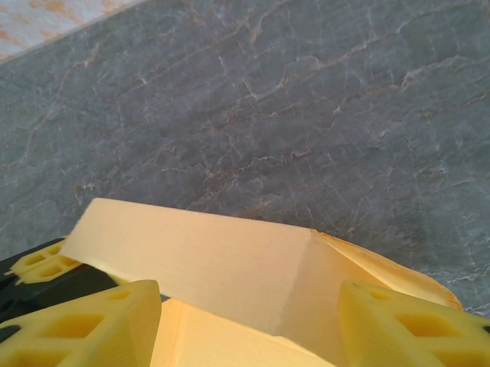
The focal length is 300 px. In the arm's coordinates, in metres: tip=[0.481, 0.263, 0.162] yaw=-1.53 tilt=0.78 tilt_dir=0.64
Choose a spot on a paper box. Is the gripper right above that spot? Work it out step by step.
Paper box: pixel (253, 286)
Spot straight below the gripper: (263, 288)
Gap right in the image ≈ -0.005 m
Gap up in the image ≈ 0.000 m
Image right, in the arm's axes = (cos(yaw), sin(yaw)) = (cos(-1.53), sin(-1.53)) = (0.041, -0.999)
Image up, in the arm's axes = (-sin(yaw), cos(yaw)) = (0.999, 0.041)
Move = gap right · image right + gap up · image up = -0.005 · (0.041, -0.999) + 0.000 · (0.999, 0.041) = (0.000, 0.005) m
New position = tip + move = (0.481, 0.263) + (0.000, 0.005) = (0.481, 0.268) m
Distance to move = √(0.000² + 0.005²) = 0.005 m
Lined up (within 0.02 m)? 0.005 < 0.02, so yes
